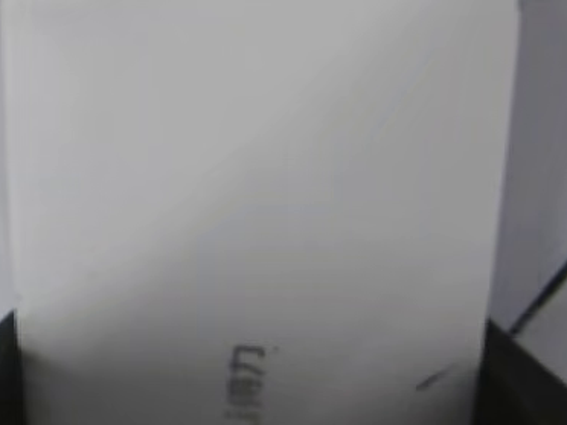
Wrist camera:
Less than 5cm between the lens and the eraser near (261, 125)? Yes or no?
No.
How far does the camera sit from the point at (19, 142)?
9.0cm.
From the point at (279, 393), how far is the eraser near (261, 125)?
3.6cm.
